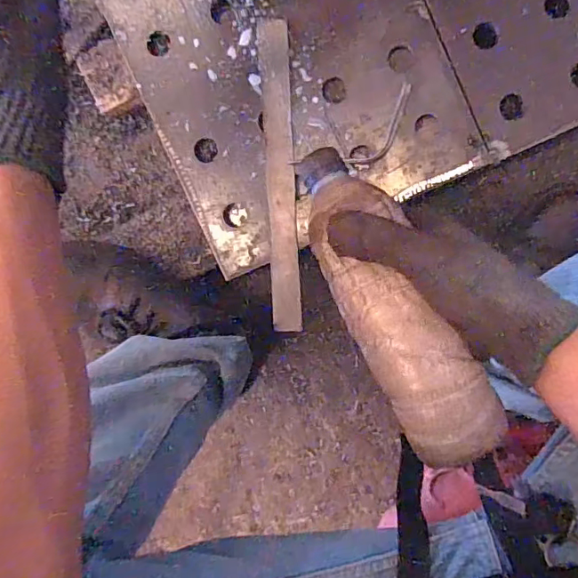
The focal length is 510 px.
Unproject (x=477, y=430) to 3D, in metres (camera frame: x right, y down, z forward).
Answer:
(0.114, 0.085, 0.299)

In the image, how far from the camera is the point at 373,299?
0.316m

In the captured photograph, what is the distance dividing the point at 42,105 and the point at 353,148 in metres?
0.306

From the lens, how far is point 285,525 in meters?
0.710

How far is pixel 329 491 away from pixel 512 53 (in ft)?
1.882

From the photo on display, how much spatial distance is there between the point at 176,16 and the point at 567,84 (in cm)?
40.6

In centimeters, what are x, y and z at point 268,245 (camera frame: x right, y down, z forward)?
(-1.9, -4.8, 55.9)

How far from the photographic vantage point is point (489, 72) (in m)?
0.485

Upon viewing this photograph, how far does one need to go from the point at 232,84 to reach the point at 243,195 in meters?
0.114

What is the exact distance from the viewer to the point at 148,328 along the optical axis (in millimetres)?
553

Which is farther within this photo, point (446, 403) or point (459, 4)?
point (459, 4)

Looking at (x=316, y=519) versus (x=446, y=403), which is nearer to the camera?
(x=446, y=403)

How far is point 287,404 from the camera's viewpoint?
0.687 metres

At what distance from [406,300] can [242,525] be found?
533 millimetres

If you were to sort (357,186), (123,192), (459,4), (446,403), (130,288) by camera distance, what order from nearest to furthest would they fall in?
(446,403)
(357,186)
(459,4)
(130,288)
(123,192)

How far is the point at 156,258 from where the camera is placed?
61.5cm

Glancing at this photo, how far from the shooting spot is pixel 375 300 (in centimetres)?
31.5

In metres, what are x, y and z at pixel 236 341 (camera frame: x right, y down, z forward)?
(-0.052, 0.053, 0.541)

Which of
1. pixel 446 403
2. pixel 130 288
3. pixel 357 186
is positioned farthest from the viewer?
pixel 130 288

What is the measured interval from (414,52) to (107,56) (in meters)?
0.357

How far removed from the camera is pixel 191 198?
566mm

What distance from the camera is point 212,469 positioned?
0.722 metres
